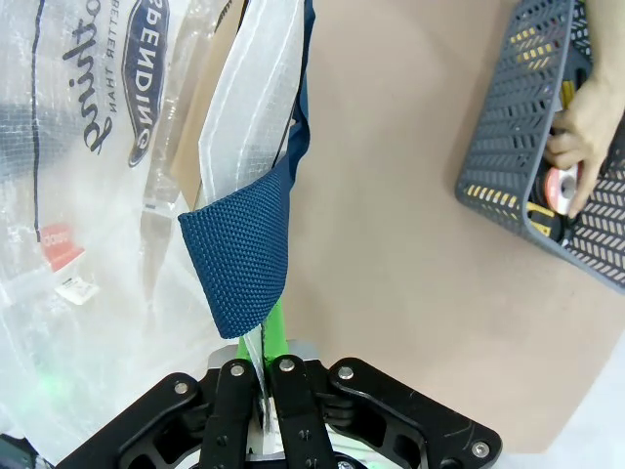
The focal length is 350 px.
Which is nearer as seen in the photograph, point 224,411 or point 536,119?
point 224,411

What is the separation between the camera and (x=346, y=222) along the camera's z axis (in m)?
0.366

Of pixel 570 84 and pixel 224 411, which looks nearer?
pixel 224 411

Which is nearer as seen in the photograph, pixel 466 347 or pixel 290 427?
pixel 290 427

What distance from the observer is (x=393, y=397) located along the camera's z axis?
0.089m

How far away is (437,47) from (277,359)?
0.370m

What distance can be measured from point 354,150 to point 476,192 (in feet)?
0.424

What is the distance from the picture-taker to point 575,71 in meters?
0.325

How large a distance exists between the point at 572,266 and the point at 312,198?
371 millimetres

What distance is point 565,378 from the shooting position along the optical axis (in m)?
0.440

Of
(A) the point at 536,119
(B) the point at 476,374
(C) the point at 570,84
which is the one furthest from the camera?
(B) the point at 476,374

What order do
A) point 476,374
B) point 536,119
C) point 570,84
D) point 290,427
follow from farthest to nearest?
point 476,374 → point 570,84 → point 536,119 → point 290,427

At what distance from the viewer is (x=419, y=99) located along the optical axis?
345 millimetres

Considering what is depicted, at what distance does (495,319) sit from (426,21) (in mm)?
369

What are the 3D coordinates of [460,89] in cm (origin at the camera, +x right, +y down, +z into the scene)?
(16.4, -16.9, 34.5)

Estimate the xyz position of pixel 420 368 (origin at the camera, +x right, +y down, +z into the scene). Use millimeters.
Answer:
(134, 159, 410)

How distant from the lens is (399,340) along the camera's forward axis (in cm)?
39.8

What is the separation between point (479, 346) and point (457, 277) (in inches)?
4.27

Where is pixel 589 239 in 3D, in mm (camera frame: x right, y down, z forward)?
(346, -2, 347)

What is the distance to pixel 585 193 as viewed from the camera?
0.306 meters

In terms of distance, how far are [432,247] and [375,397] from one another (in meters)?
0.312

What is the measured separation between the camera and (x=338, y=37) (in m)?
0.327

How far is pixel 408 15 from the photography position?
32.5 centimetres
